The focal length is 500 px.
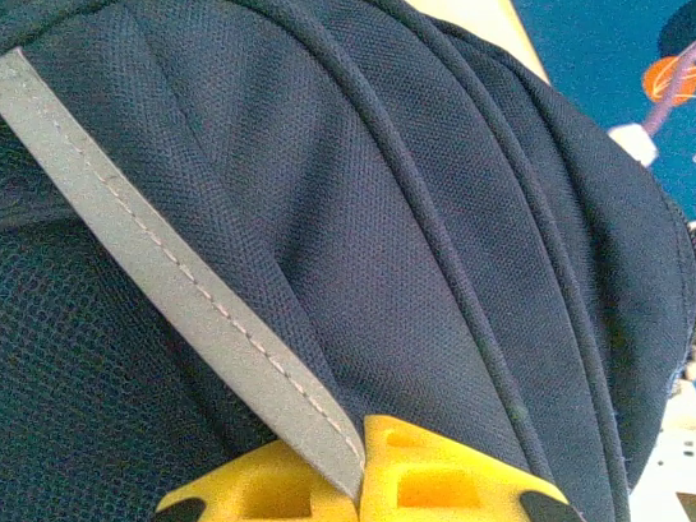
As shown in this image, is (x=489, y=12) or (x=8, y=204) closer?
(x=8, y=204)

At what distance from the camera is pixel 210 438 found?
86 mm

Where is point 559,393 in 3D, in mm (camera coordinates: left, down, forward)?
(-52, 32, 121)

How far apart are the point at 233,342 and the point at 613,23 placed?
0.731m

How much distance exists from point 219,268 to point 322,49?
0.055 metres

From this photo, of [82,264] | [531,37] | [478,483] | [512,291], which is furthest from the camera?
[531,37]

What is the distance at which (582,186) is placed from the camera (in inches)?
5.54

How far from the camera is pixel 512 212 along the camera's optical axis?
0.121 metres

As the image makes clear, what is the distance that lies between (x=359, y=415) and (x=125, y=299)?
46 millimetres

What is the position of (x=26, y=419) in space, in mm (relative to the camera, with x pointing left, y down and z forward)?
(55, 27, 86)

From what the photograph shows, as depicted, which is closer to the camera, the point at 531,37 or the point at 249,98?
the point at 249,98

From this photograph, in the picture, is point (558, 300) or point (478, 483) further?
point (558, 300)

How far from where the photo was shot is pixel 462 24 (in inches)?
29.16

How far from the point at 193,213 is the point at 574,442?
0.340 ft

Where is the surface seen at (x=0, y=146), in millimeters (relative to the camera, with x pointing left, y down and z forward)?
(61, -20, 88)

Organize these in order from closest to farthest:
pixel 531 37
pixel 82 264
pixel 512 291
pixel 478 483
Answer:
pixel 478 483 → pixel 82 264 → pixel 512 291 → pixel 531 37

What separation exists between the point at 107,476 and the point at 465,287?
77mm

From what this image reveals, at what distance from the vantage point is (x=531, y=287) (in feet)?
0.401

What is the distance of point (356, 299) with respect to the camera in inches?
3.89

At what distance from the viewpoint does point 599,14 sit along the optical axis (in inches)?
24.79

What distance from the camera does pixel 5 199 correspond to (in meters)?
0.088

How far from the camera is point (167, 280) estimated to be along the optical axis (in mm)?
72

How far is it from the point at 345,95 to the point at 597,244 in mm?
87
